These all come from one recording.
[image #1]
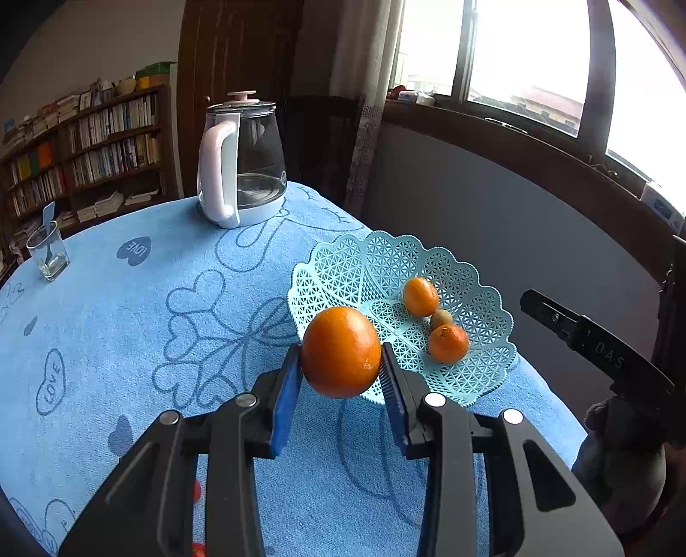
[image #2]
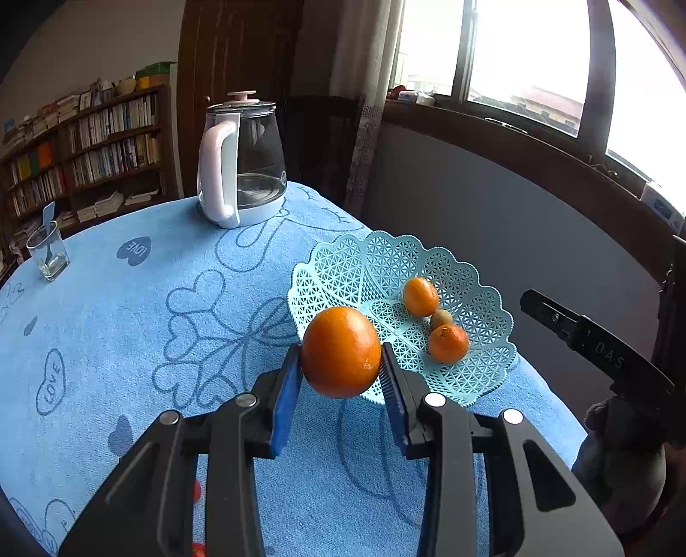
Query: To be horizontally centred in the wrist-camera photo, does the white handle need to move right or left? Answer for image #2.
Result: right
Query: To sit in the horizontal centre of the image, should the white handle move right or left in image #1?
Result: right
